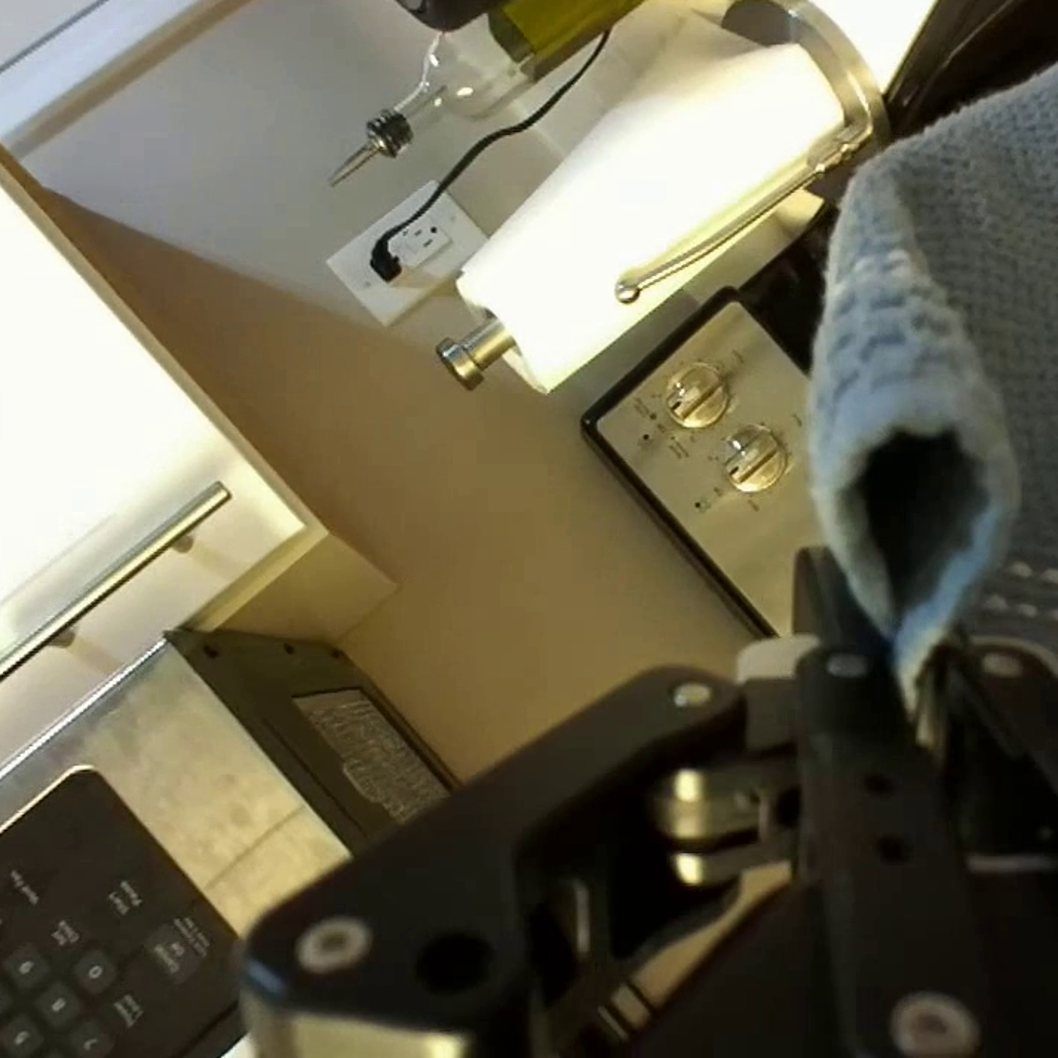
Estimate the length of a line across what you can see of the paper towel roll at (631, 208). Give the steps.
True size: about 28.1 cm
Opposite edges: (510, 333), (793, 44)
Apparent size = sqrt((793 - 510)^2 + (333 - 44)^2) = 404 px
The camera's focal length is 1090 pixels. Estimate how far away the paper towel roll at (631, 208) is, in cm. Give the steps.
Depth = focal length * true size / apparent size = 1090 * 28.1 / 404 = 75.8 cm
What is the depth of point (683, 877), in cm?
12.3
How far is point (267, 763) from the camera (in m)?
0.503
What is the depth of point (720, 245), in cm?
73.4
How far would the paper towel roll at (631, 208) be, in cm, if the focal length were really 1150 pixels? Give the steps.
Depth = focal length * true size / apparent size = 1150 * 28.1 / 404 = 80.0 cm
